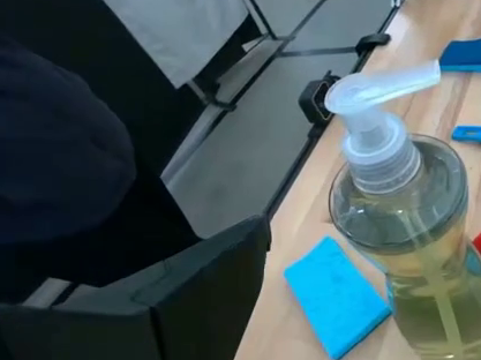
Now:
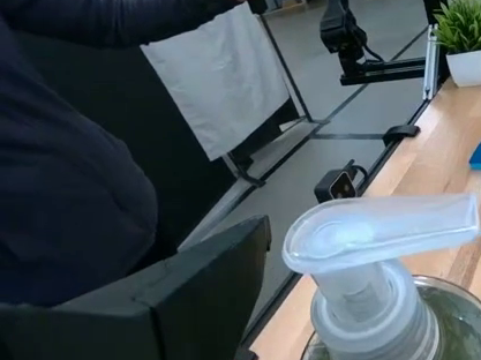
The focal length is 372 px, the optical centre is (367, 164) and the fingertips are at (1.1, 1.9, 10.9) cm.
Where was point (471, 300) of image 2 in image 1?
[441, 148]
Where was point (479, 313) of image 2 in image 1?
[448, 154]
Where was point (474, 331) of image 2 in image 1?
[445, 165]
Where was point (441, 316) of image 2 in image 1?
[421, 154]
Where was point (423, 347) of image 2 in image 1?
[411, 163]
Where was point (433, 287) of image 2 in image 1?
[417, 140]
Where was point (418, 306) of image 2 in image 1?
[406, 139]
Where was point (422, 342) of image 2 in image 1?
[410, 160]
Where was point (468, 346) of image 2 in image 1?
[440, 172]
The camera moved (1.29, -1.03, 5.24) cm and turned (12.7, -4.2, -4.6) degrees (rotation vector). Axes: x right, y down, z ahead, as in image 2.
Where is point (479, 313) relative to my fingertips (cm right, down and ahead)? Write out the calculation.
In image 1: (448, 154)
Lens distortion: small
Without the rotation = (448, 154) rotated by (-12.7, 4.2, 4.6) degrees = (476, 246)
Disparity in y = 246 - 313 = -67 px
Pixels from centre = 246 - 164 = 82 px
Depth = (focal length * move down - pixels from centre * move ahead) / disparity = (372 * (-1.03) - 82 * 5.24) / (-67) = (-383.16 - 429.68) / (-67) = -812.84 / (-67) = 12.1 cm
Right of the camera = (x - centre x) * depth / focal length = (479 - 367) * 12.1 / 372 = 3.6 cm
Down from the camera = (y - centre y) * depth / focal length = (313 - 164) * 12.1 / 372 = 4.8 cm
From the fingertips = (right, down, depth) - fingertips = (3.6, 4.8, 12.1) - (1.1, 1.9, 10.9) = (2.5, 2.9, 1.2) cm
Between the fingers? no
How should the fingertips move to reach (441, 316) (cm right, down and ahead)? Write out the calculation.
In image 1: (421, 154)
Lens distortion: small
Without the rotation = (421, 154) rotated by (-12.7, 4.2, 4.6) degrees = (448, 243)
Disparity in y = 243 - 316 = -73 px
Pixels from centre = 243 - 164 = 79 px
Depth = (focal length * move down - pixels from centre * move ahead) / disparity = (372 * (-1.03) - 79 * 5.24) / (-73) = (-383.16 - 413.96) / (-73) = -797.12 / (-73) = 10.9 cm
Right of the camera = (x - centre x) * depth / focal length = (441 - 367) * 10.9 / 372 = 2.2 cm
Down from the camera = (y - centre y) * depth / focal length = (316 - 164) * 10.9 / 372 = 4.5 cm
From the fingertips = (right, down, depth) - fingertips = (2.2, 4.5, 10.9) - (1.1, 1.9, 10.9) = (1.1, 2.6, 0.0) cm
Between the fingers? no
